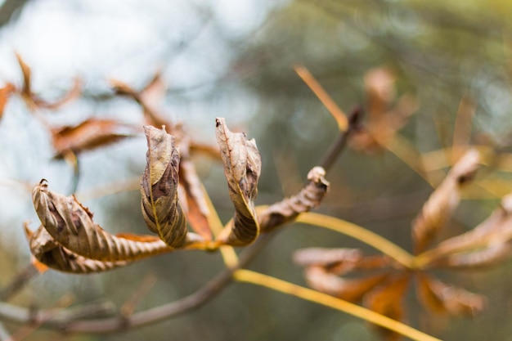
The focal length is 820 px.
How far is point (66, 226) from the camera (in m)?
0.37
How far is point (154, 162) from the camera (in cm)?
34.5
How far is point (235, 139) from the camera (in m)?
0.36
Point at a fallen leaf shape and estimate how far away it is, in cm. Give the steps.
Position in the image: (86, 230)
Opposite edges: (32, 197), (168, 251)
Size in the image = √((168 − 32)² + (251 − 197)²) = 146 px
Real size ≈ 6.6 cm
Depth = focal length × real size ÷ size in the image = 820 × 6.6 ÷ 146 = 37.1 cm
